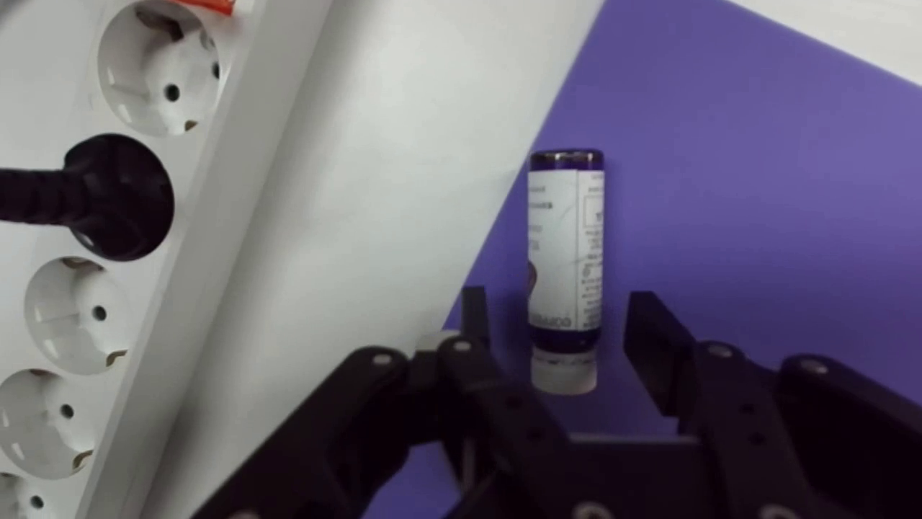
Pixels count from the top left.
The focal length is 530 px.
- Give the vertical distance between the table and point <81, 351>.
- about 3.0 centimeters
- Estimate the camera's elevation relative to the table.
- about 18.9 centimeters
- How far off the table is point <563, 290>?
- about 1.9 centimeters
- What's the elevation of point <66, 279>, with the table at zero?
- about 2.9 centimeters
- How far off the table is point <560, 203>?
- about 1.9 centimeters
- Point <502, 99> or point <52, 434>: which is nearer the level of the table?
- point <502, 99>
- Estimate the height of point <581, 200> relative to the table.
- about 1.8 centimeters
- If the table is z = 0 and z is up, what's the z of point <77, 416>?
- about 2.2 centimeters
